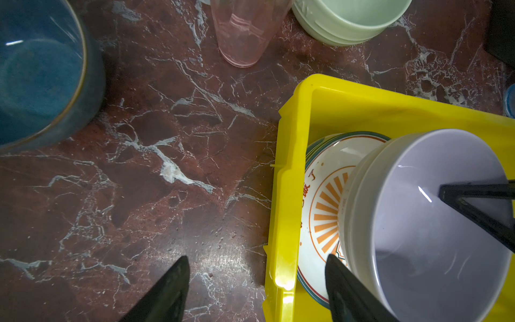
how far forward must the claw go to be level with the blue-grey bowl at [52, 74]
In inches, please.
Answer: 6.0 in
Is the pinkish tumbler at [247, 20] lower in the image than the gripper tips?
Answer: nope
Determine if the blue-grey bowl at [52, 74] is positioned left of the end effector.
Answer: yep
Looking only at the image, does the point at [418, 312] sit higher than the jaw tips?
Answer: nope
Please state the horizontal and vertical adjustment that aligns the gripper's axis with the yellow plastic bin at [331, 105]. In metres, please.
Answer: right by 0.075 m and up by 0.053 m
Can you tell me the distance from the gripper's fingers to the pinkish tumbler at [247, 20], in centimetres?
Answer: 16.9 cm
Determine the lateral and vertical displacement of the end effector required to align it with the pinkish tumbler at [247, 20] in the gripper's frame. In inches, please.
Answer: left by 0.2 in and up by 4.6 in
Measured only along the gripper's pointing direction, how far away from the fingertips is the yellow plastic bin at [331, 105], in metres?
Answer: 0.119 m
